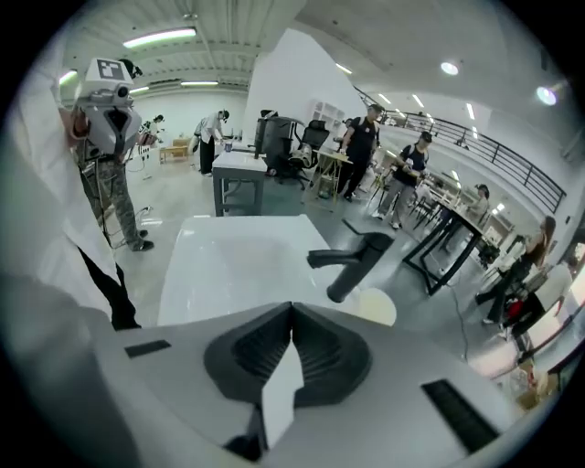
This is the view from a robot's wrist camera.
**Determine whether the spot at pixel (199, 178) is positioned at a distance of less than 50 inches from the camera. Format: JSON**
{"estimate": false}

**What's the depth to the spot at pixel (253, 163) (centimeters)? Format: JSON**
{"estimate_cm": 102.7}

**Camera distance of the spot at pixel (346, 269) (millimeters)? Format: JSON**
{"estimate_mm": 228}

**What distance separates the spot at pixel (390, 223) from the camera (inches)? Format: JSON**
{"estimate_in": 78.9}

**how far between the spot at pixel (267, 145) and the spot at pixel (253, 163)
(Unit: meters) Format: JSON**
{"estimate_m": 1.468}

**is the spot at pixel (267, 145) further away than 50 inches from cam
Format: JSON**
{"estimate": true}

